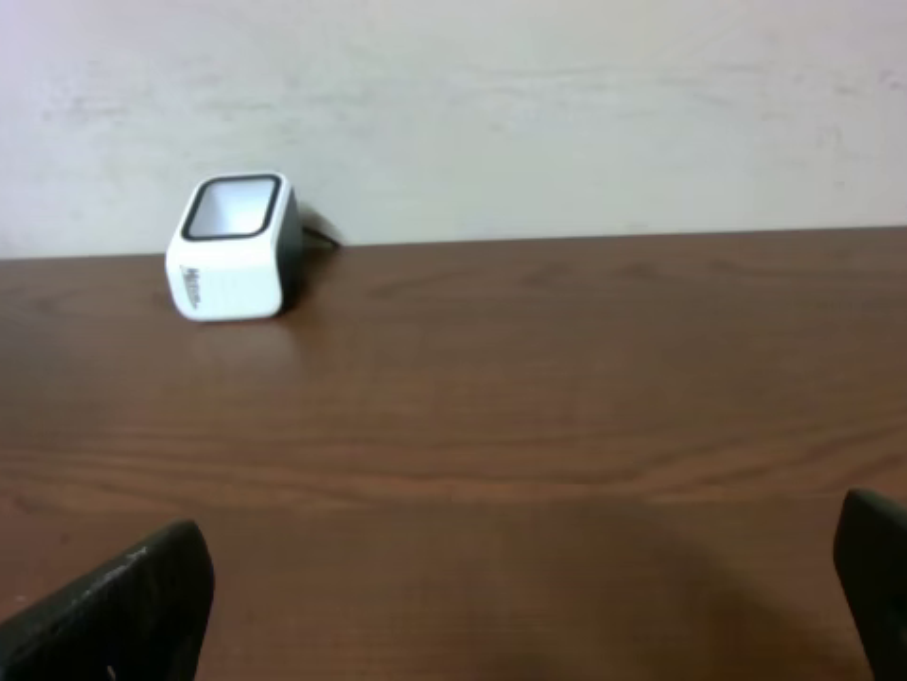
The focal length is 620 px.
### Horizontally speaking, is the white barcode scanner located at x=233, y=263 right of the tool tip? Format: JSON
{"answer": false}

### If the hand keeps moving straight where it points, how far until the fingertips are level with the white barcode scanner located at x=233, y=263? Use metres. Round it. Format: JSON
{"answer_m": 0.38}

